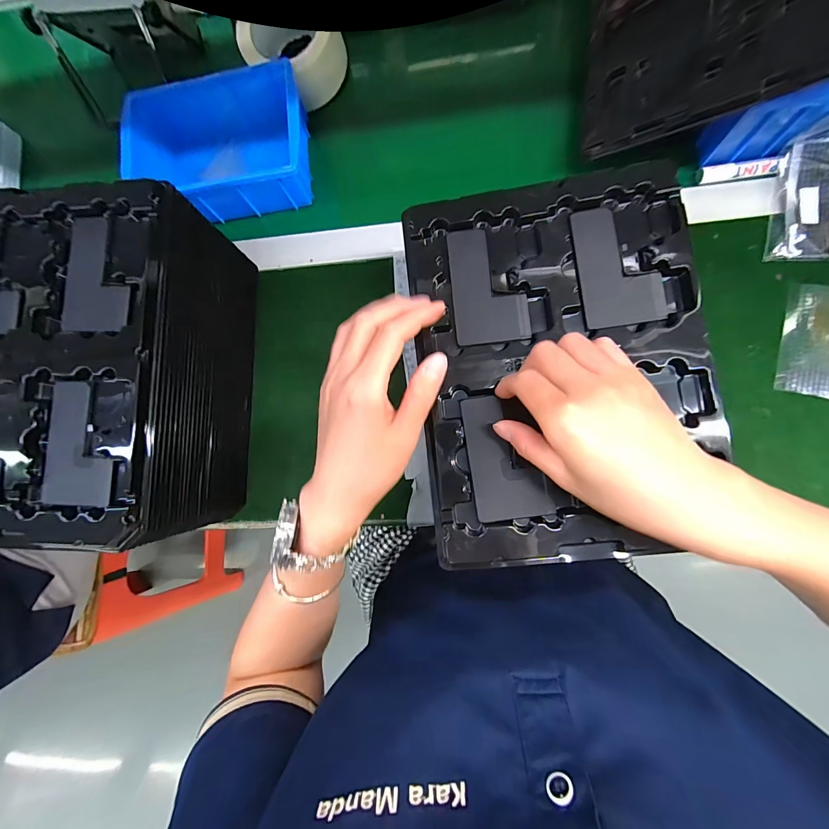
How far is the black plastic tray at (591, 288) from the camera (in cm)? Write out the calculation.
Edge pixels: (537, 183), (604, 559)
Actual size ≈ 29.2 cm
Apparent size = √((604 − 537)² + (559 − 183)²) = 382 px
Focal length ≈ 360 px
Depth = focal length × actual size / apparent size = 360 × 29.2 / 382 = 27.5 cm
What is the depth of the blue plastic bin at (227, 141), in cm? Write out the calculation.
Edge pixels: (119, 140), (309, 140)
Actual size ≈ 21.9 cm
Apparent size = 309 − 119 = 190 px
Depth = focal length × actual size / apparent size = 360 × 21.9 / 190 = 41.5 cm
